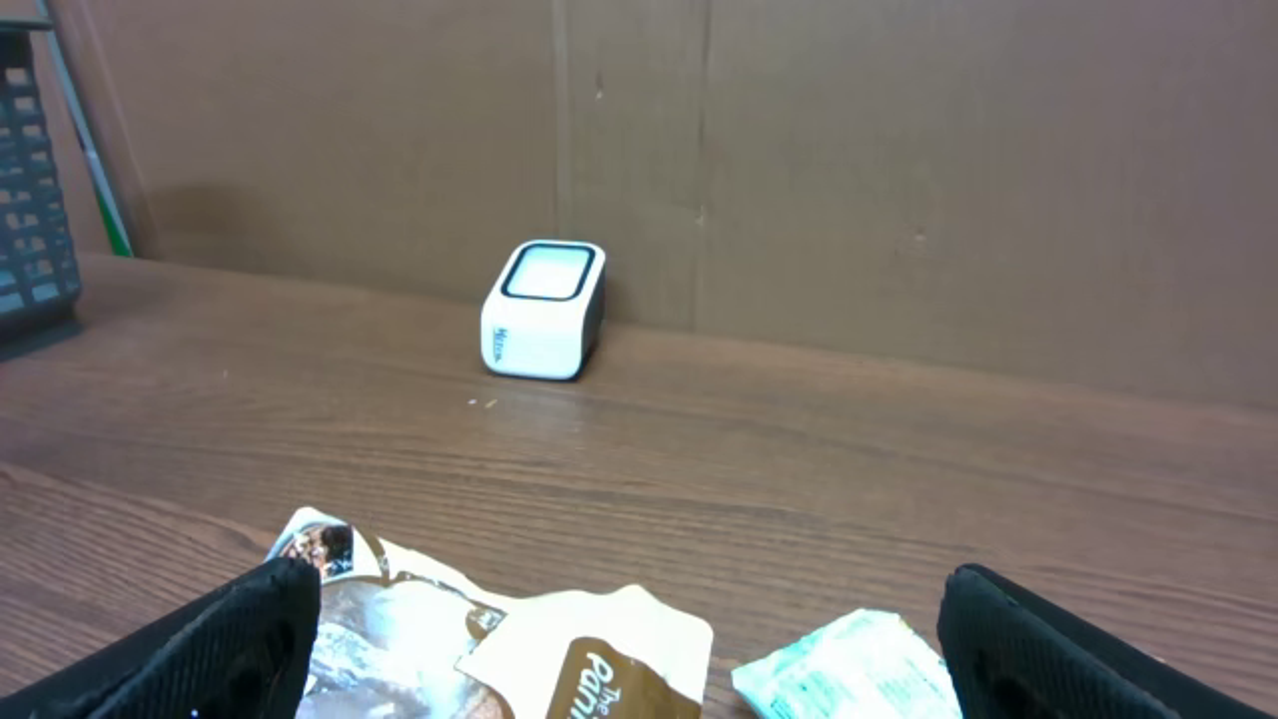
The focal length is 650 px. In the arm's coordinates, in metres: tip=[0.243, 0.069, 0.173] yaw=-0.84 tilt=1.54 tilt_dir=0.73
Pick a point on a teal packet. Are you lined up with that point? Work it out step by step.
Teal packet: at (863, 670)
Spot straight below the gripper: below the picture
Gap right in the picture ≈ 0.094 m
Gap up in the picture ≈ 0.111 m
Picture right, in the arm's axes = (cos(yaw), sin(yaw)) = (cos(-0.84), sin(-0.84)) = (0.667, -0.745)
Picture up, in the arm's axes = (-sin(yaw), cos(yaw)) = (0.745, 0.667)
Move = gap right × picture right + gap up × picture up = 0.094 × (0.667, -0.745) + 0.111 × (0.745, 0.667) = (0.145, 0.004) m
Goal = tip + move = (0.243, 0.069) + (0.145, 0.004) = (0.388, 0.073) m
Distance to move = √(0.145² + 0.004²) = 0.145 m
Lined up (within 0.02 m)? 0.145 ≥ 0.02, so no
